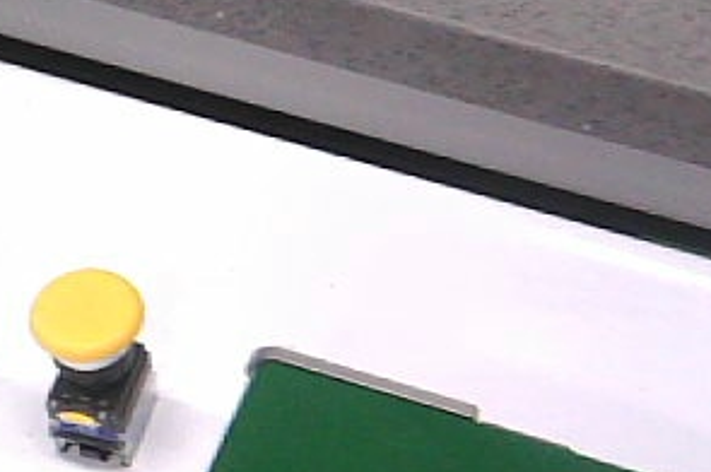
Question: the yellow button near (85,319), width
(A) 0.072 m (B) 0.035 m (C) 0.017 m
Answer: B

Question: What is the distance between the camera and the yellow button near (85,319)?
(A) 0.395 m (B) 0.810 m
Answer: A

